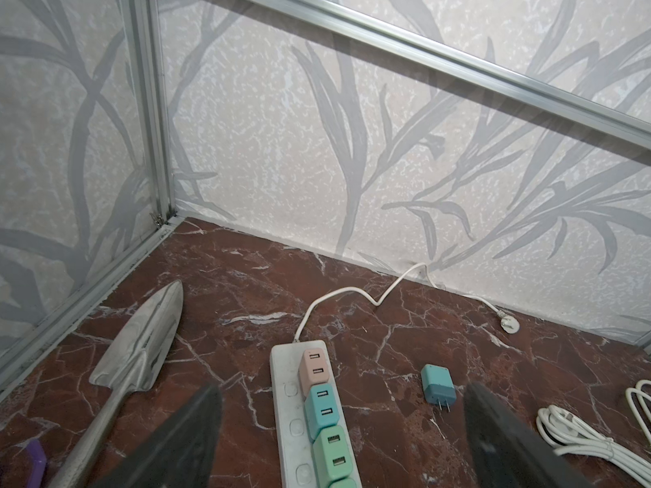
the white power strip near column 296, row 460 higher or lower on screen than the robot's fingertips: lower
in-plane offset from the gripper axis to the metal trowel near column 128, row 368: left: 25cm, then down: 18cm
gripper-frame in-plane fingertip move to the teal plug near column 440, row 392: right: 14cm, then down: 28cm
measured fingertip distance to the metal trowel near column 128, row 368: 35cm
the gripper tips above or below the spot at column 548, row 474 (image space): above
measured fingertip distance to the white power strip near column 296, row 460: 26cm
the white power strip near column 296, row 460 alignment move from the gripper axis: left: 5cm, then down: 24cm
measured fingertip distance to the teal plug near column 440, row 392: 38cm
